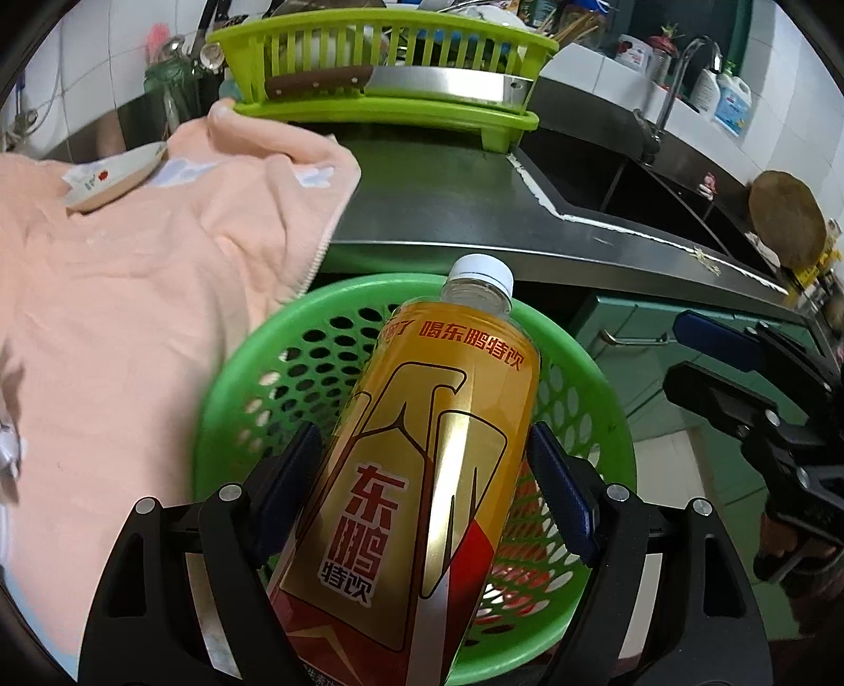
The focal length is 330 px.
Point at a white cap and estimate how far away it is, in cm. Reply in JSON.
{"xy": [481, 267], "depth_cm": 13.1}
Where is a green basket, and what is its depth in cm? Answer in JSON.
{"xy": [297, 370], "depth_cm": 23.5}
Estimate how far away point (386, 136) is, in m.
0.364
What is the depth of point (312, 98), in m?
0.278
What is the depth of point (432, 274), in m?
0.245
